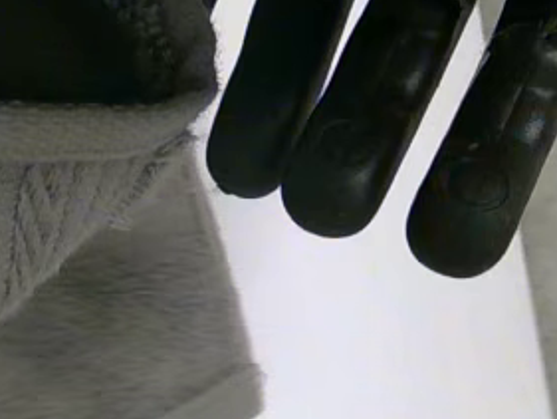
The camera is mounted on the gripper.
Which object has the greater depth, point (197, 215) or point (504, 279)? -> point (504, 279)
